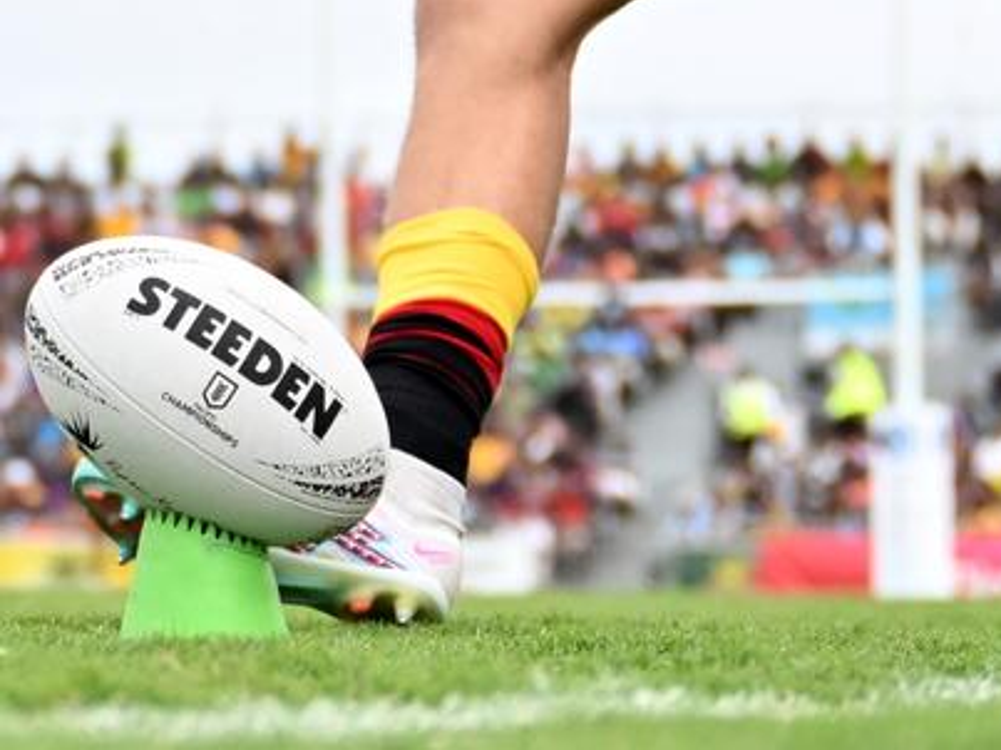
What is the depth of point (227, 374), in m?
5.168
